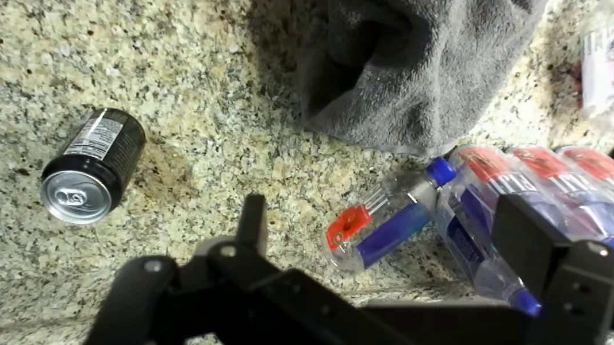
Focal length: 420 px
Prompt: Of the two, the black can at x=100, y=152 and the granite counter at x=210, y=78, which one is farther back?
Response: The granite counter.

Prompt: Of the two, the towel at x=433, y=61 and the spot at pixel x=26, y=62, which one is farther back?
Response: The spot at pixel x=26, y=62.

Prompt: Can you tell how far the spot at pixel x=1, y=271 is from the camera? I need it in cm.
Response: 53.3 cm.

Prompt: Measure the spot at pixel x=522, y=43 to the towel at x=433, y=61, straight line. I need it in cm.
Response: 15.3 cm.

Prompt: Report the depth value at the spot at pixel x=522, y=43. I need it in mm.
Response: 412 mm.

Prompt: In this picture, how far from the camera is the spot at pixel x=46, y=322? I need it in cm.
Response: 48.0 cm.

